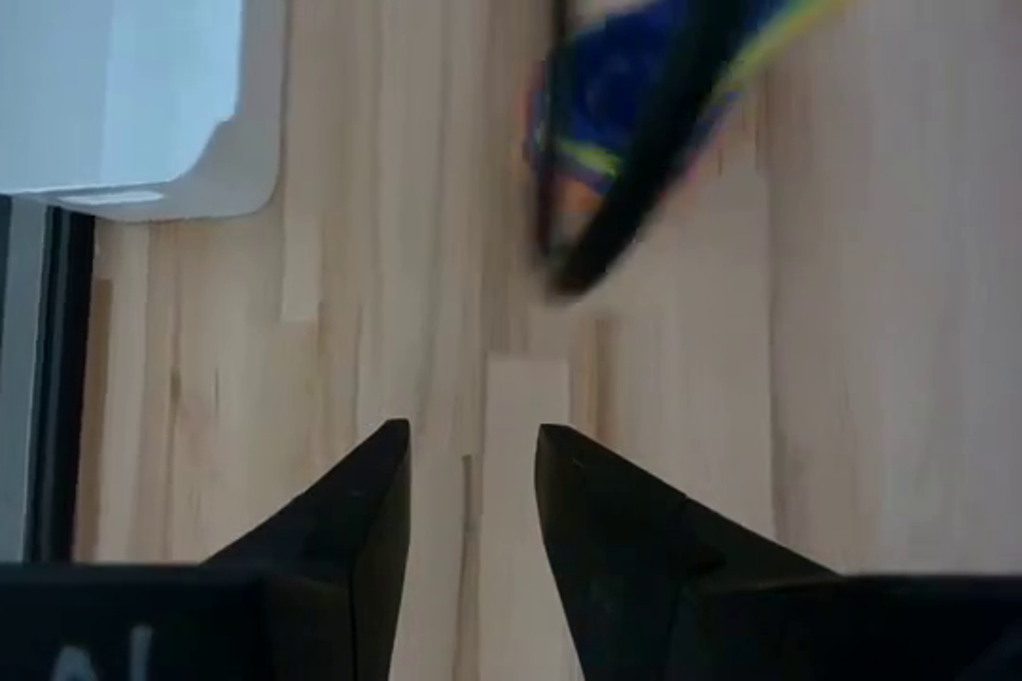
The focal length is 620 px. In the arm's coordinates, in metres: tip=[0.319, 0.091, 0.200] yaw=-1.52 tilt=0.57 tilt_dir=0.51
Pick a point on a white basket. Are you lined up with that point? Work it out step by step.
White basket: pixel (127, 129)
Going straight down, the gripper lands at: (563, 445)
Offset right in the image ≈ -0.257 m
Offset up in the image ≈ 0.193 m
Image right, in the arm's axes = (cos(yaw), sin(yaw)) = (cos(-1.52), sin(-1.52)) = (0.051, -0.999)
Image up, in the arm's axes = (-sin(yaw), cos(yaw)) = (0.999, 0.051)
Move = offset right × image right + offset up × image up = -0.257 × (0.051, -0.999) + 0.193 × (0.999, 0.051) = (0.180, 0.267) m
Goal = tip + move = (0.319, 0.091) + (0.180, 0.267) = (0.499, 0.358) m
Length of the move = √(0.180² + 0.267²) = 0.322 m
Lined up (within 0.02 m)? 0.322 ≥ 0.02, so no
